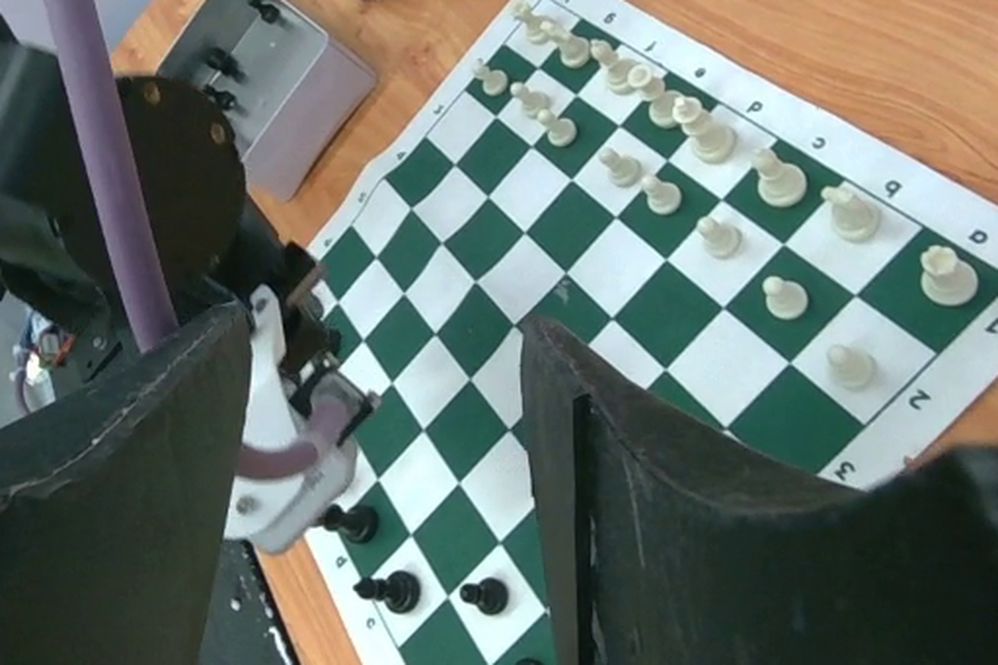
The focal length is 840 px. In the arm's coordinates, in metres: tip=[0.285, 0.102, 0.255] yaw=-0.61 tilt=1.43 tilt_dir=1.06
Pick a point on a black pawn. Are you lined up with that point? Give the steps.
Black pawn: pixel (396, 591)
Spot straight below the gripper: (762, 528)
Error right in the image ~ -0.174 m
Error up in the image ~ -0.011 m
Image right, in the arm's axes = (cos(yaw), sin(yaw)) = (cos(-0.61), sin(-0.61)) = (0.820, -0.573)
Image up, in the arm's axes = (-sin(yaw), cos(yaw)) = (0.573, 0.820)
Move = error right * image right + error up * image up = -0.174 * (0.820, -0.573) + (-0.011) * (0.573, 0.820) = (-0.149, 0.091) m
New position = tip + move = (0.285, 0.102) + (-0.149, 0.091) = (0.136, 0.193) m
Length of the move = sqrt((-0.149)**2 + 0.091**2) = 0.175 m
Lined up (within 0.02 m)? 0.175 >= 0.02, so no
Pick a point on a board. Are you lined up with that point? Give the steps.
Board: pixel (482, 233)
Spot straight below the gripper: (762, 528)
Error right in the image ~ -0.118 m
Error up in the image ~ 0.170 m
Image right, in the arm's axes = (cos(yaw), sin(yaw)) = (cos(-0.61), sin(-0.61)) = (0.820, -0.573)
Image up, in the arm's axes = (-sin(yaw), cos(yaw)) = (0.573, 0.820)
Move = error right * image right + error up * image up = -0.118 * (0.820, -0.573) + 0.170 * (0.573, 0.820) = (0.001, 0.207) m
New position = tip + move = (0.285, 0.102) + (0.001, 0.207) = (0.286, 0.309) m
Length of the move = sqrt(0.001**2 + 0.207**2) = 0.207 m
Lined up (within 0.02 m)? 0.207 >= 0.02, so no
